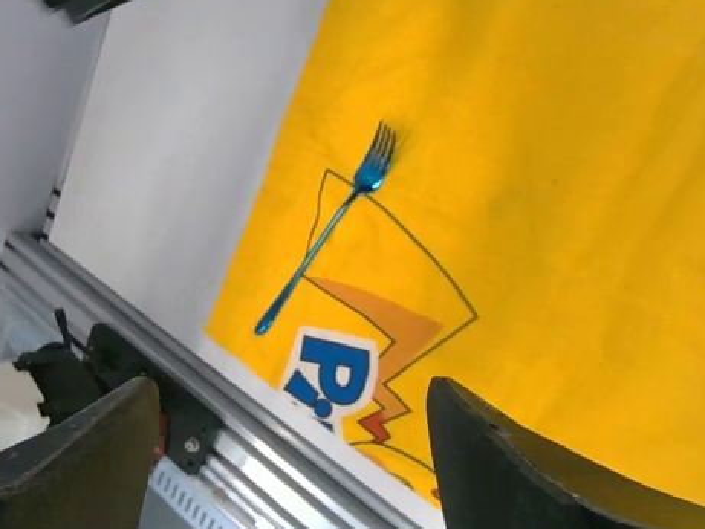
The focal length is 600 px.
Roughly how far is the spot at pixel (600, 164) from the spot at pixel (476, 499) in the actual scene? About 336 mm.
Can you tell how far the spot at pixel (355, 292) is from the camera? About 484 mm.
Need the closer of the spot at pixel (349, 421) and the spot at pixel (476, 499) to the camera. The spot at pixel (476, 499).
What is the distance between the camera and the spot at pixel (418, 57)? About 463 mm.
